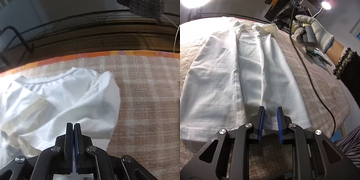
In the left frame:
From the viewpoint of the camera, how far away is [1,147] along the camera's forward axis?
16.3 cm

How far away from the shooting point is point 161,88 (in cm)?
18.9

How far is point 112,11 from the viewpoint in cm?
66.5

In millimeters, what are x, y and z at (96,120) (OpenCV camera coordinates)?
(9, 37, 140)

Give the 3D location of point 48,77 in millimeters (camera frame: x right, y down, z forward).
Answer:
(-96, -31, 255)

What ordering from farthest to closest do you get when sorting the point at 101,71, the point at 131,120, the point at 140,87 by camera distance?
the point at 101,71
the point at 140,87
the point at 131,120

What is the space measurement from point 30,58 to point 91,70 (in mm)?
887

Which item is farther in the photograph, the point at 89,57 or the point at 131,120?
the point at 89,57

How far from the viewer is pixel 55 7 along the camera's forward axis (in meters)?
0.928

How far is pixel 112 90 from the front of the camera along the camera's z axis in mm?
155

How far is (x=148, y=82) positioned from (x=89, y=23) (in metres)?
0.614

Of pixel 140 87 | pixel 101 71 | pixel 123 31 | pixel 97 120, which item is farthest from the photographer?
pixel 123 31

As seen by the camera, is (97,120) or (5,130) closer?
(97,120)

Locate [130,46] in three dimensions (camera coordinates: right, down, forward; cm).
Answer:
(29.8, -31.2, 75.5)

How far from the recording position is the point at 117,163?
0.228 feet

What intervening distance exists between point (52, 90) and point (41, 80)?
0.163 ft

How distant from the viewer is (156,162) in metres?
0.123

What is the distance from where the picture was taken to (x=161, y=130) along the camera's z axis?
149 millimetres

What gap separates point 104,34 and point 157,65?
76.5 centimetres

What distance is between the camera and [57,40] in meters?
0.957

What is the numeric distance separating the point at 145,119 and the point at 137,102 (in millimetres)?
32

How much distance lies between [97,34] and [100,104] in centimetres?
88.3

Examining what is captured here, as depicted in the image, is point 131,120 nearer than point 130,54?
Yes
